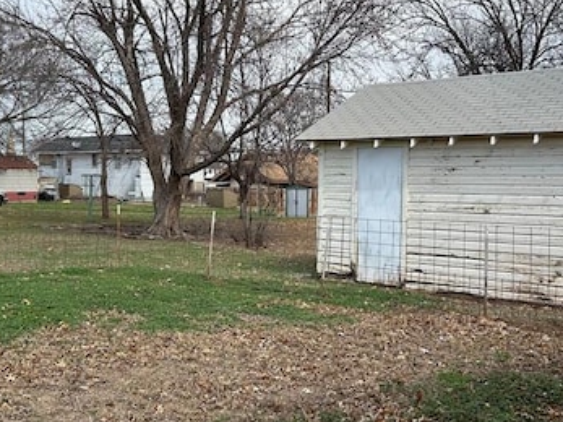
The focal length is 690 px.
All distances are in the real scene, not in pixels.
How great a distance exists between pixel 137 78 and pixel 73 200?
27.7m

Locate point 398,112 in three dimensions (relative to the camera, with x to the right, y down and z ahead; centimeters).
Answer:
(217, -182, 1272)

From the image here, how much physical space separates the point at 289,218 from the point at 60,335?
2431cm

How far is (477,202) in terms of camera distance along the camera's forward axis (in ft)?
36.8

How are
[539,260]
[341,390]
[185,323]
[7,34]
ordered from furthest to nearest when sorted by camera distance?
[7,34] > [539,260] > [185,323] > [341,390]

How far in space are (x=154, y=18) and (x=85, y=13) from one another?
6.73ft

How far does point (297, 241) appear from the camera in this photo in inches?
833

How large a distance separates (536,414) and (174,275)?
770 cm

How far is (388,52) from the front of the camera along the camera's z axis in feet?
65.8

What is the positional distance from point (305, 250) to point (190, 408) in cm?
1335

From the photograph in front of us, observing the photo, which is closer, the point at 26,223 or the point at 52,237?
the point at 52,237

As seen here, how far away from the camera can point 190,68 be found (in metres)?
20.7

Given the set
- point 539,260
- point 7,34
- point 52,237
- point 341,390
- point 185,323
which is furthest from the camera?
point 7,34

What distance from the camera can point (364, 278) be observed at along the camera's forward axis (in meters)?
12.6

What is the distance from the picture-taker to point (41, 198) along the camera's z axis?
1812 inches

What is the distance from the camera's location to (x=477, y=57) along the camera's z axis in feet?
86.9

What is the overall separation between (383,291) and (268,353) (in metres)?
5.11

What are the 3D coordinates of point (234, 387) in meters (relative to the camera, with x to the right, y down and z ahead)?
(-0.38, 1.43, 5.59)

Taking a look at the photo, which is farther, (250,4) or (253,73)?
(253,73)

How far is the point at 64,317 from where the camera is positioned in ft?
26.1

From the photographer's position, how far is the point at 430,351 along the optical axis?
6987mm

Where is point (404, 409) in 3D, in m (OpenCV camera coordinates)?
(0.92, 1.48, 5.09)
